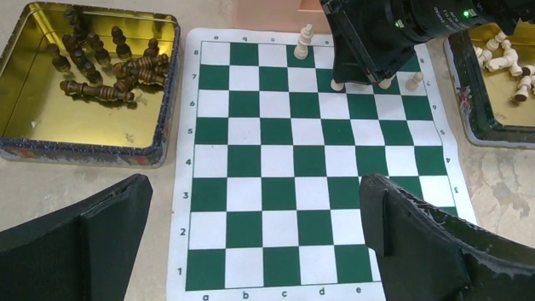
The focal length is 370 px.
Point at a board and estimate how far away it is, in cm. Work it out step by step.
Pixel: (288, 169)
Edges: (176, 169), (465, 186)
Span in the image = √((465 − 176)² + (186 − 169)²) = 289 px
Real span ≈ 33.2 cm
Distance = focal length × real span / span in the image = 370 × 33.2 / 289 = 42.5 cm
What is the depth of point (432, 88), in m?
0.488
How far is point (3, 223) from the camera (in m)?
0.347
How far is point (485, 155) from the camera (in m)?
0.453
